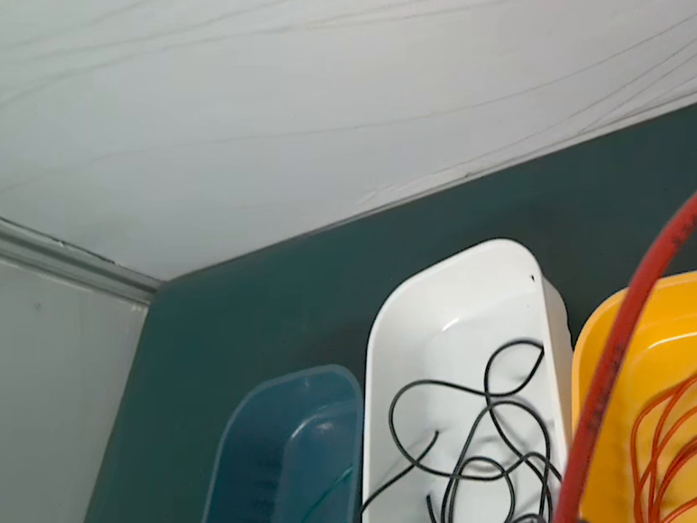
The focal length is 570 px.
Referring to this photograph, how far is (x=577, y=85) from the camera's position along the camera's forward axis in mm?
458

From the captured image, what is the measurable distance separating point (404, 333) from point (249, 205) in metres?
0.299

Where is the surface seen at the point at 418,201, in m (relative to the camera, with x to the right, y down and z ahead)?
(0.076, -0.059, 0.611)

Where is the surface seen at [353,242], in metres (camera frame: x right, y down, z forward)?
(0.011, -0.021, 0.664)

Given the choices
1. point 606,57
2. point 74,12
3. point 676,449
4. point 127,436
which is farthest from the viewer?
point 127,436

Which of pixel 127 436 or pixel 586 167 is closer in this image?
pixel 586 167

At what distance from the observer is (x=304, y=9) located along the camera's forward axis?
17.76 inches

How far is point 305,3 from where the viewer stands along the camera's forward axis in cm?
44.5

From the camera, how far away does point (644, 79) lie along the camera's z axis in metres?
0.433

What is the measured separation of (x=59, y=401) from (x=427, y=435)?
1.758ft

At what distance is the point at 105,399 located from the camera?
884mm

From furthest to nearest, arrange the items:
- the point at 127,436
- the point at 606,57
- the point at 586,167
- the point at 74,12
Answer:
the point at 127,436 → the point at 74,12 → the point at 586,167 → the point at 606,57

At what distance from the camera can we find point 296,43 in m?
0.483

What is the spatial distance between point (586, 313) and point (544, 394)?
0.068 m

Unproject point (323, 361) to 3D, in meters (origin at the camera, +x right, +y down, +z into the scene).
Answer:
(-0.017, 0.094, 0.625)

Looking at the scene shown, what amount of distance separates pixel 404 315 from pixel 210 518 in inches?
8.78

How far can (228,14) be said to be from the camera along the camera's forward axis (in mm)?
472

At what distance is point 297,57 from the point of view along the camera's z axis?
1.626 feet

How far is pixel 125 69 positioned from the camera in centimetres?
55.0

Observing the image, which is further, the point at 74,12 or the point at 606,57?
the point at 74,12

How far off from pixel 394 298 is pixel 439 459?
12.7cm

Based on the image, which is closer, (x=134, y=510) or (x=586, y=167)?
(x=586, y=167)

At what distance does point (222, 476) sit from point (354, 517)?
6.53 inches
